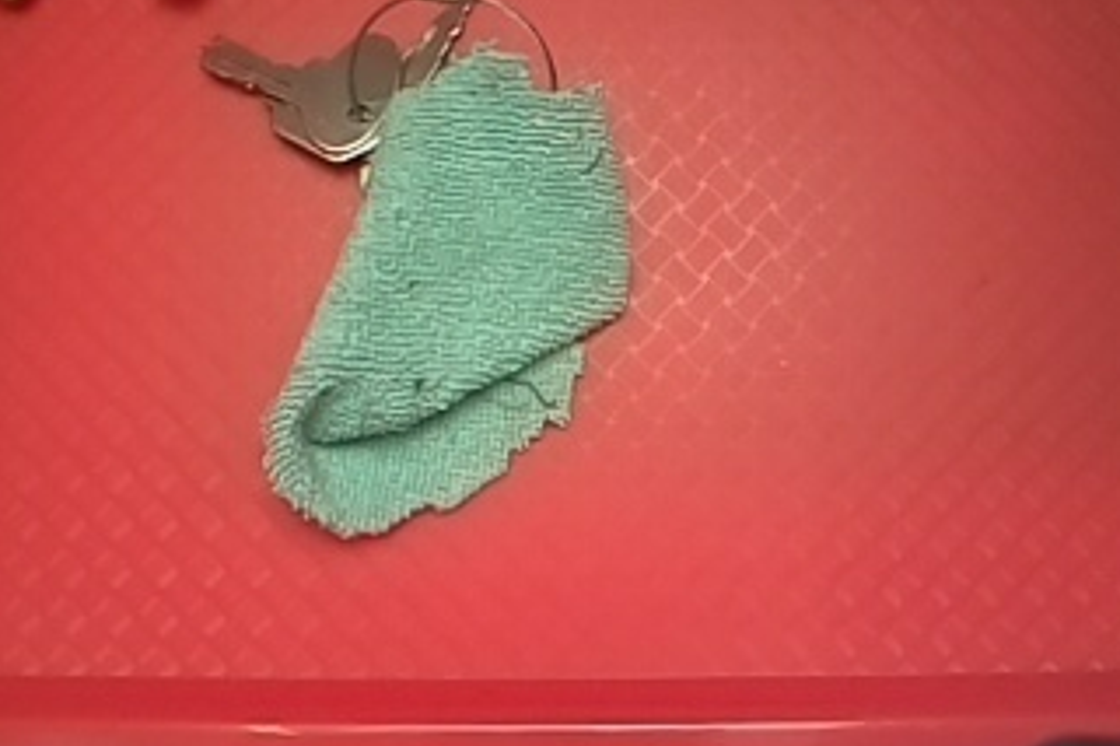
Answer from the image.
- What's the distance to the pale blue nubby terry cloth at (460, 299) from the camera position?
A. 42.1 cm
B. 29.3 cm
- B
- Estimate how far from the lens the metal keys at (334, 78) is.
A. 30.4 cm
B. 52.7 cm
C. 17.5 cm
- A
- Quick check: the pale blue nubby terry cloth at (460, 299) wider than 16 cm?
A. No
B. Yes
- A
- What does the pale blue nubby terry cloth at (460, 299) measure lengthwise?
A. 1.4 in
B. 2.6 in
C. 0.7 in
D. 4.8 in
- D
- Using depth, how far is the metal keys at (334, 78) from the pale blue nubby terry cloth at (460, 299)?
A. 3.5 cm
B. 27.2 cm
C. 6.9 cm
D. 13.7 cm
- C
